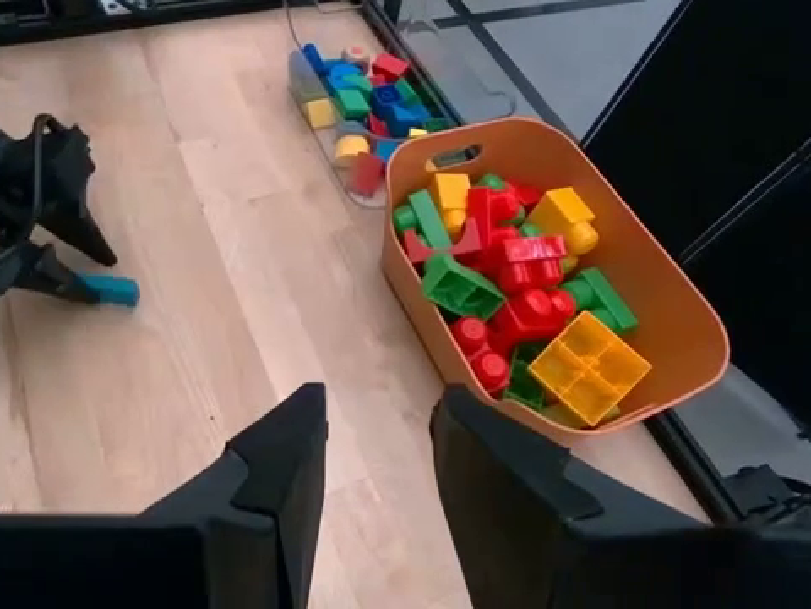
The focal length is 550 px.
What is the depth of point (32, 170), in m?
0.388
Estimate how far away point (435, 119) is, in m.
0.626
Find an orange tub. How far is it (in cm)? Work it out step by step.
Position in the image: (526, 153)
Edges: (436, 366), (626, 206)
Size in pixels = sqrt((626 - 436)**2 + (366 - 206)**2) = 248 px
Actual size ~ 21.1 cm
Distance from the camera = focal length * actual size / size in pixels = 550 * 21.1 / 248 = 46.8 cm
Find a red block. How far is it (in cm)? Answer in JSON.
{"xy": [391, 66], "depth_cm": 65.9}
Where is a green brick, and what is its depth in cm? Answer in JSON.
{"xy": [353, 107], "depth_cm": 60.2}
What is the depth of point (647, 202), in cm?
156.9
